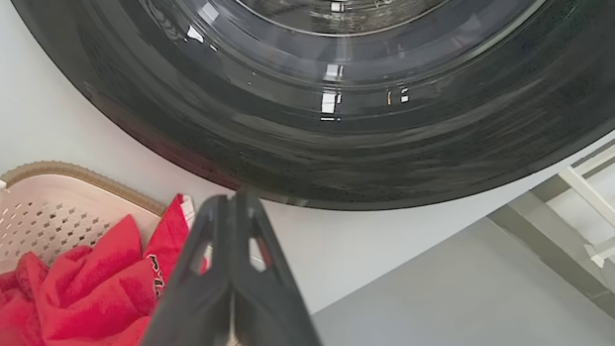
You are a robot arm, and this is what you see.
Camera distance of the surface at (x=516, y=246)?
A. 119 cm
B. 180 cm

A. 119 cm

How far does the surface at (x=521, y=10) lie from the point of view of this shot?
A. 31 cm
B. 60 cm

A. 31 cm

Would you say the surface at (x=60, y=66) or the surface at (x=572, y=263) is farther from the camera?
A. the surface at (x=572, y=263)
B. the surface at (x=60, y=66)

A. the surface at (x=572, y=263)

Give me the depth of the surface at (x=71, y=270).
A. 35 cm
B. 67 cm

A. 35 cm

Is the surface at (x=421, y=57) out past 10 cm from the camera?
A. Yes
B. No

A. Yes

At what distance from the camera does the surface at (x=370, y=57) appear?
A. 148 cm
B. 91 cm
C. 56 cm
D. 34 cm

D. 34 cm

